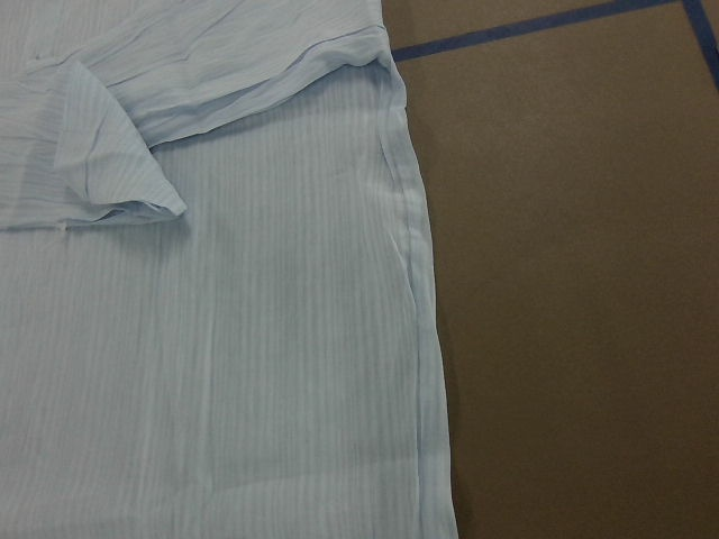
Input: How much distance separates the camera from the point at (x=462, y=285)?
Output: It's 0.282 meters away.
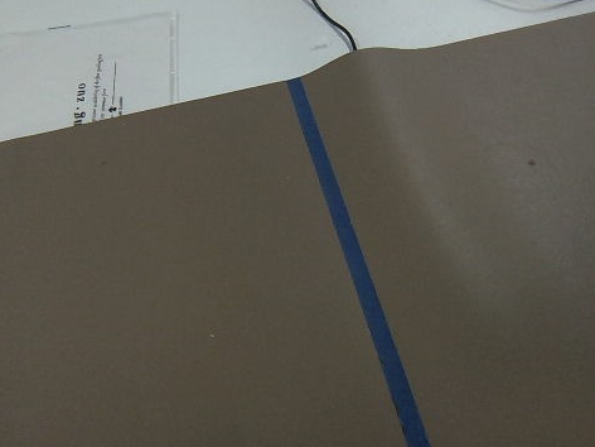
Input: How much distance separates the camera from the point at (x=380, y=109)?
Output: It's 0.386 meters away.
